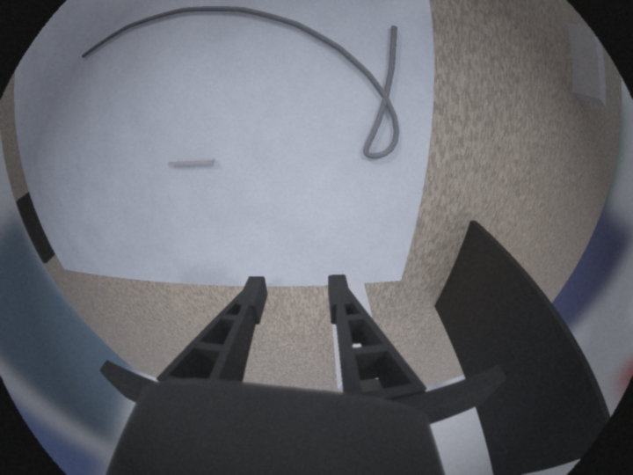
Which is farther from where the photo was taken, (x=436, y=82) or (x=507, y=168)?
(x=507, y=168)

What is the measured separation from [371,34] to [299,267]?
18.5 centimetres

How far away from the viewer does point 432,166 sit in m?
0.982

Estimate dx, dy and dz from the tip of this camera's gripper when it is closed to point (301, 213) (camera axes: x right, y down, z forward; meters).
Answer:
(-0.002, -0.041, 0.052)

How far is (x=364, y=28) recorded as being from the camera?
84 millimetres

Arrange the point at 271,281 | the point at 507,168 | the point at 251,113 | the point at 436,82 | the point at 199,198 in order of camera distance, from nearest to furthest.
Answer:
the point at 251,113
the point at 199,198
the point at 271,281
the point at 436,82
the point at 507,168

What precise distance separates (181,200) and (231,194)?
0.045 meters

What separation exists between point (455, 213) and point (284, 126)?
4.432 ft

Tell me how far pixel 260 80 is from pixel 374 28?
0.080 meters

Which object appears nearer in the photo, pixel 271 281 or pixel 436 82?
pixel 271 281

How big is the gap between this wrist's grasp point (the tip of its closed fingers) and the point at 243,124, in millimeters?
104

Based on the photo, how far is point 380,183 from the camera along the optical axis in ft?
0.468

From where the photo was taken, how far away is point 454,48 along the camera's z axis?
61.3 centimetres

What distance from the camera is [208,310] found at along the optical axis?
1.587m

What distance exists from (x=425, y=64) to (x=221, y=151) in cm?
14.9

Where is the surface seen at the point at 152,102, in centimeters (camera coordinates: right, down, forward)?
(-11.8, -9.7, 10.0)

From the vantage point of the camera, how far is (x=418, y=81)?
0.102 m

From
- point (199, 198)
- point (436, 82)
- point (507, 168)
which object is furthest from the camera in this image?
point (507, 168)

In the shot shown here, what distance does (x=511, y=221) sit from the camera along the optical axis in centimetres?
116.9

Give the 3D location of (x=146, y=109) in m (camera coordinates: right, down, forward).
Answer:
(-0.125, -0.094, 0.102)

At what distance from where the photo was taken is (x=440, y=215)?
3.749 ft

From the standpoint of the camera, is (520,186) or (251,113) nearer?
(251,113)

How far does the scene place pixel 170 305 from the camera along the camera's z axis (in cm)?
158.3

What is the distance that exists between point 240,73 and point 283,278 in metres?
0.166

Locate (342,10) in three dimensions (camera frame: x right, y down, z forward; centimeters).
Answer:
(1.6, -13.8, 7.7)

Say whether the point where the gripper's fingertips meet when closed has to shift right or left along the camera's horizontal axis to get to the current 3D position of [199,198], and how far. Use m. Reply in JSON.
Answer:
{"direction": "left", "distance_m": 0.080}
